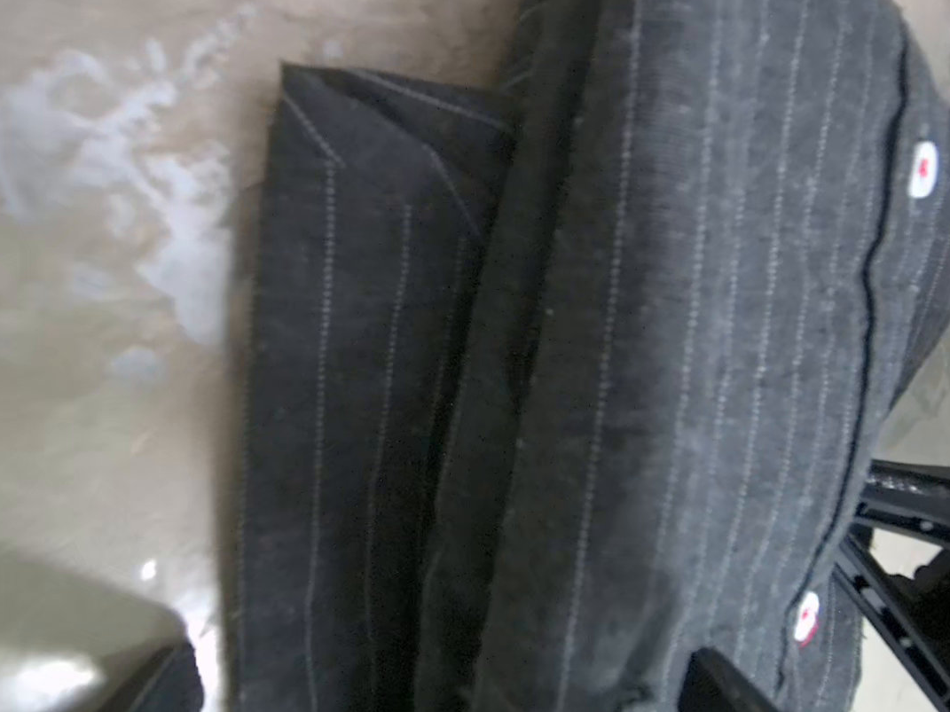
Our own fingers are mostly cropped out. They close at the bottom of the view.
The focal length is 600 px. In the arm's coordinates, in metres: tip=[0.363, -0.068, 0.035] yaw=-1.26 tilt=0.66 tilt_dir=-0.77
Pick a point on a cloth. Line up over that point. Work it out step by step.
Cloth: pixel (609, 283)
Going straight down, the gripper lands at: (433, 685)
Offset right in the image ≈ 0.019 m
Offset up in the image ≈ 0.060 m
Image right, in the arm's axes = (cos(yaw), sin(yaw)) = (cos(-1.26), sin(-1.26)) = (0.306, -0.952)
Image up, in the arm's axes = (-sin(yaw), cos(yaw)) = (0.952, 0.306)
Move = offset right * image right + offset up * image up = 0.019 * (0.306, -0.952) + 0.060 * (0.952, 0.306) = (0.063, 0.000) m
Target = tip + move = (0.363, -0.068) + (0.063, 0.000) = (0.426, -0.068) m
Length of the move = sqrt(0.063^2 + 0.000^2) = 0.063 m
Lined up before the move (within 0.02 m)? 0.063 >= 0.02, so no
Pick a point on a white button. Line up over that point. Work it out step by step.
White button: pixel (923, 176)
Going straight down, the gripper lands at: (433, 685)
Offset right in the image ≈ 0.137 m
Offset up in the image ≈ 0.079 m
Image right, in the arm's axes = (cos(yaw), sin(yaw)) = (cos(-1.26), sin(-1.26)) = (0.306, -0.952)
Image up, in the arm's axes = (-sin(yaw), cos(yaw)) = (0.952, 0.306)
Move = offset right * image right + offset up * image up = 0.137 * (0.306, -0.952) + 0.079 * (0.952, 0.306) = (0.117, -0.106) m
Target = tip + move = (0.363, -0.068) + (0.117, -0.106) = (0.480, -0.174) m
Length of the move = sqrt(0.117^2 + (-0.106)^2) = 0.158 m
Lined up before the move (within 0.02 m)? 0.158 >= 0.02, so no
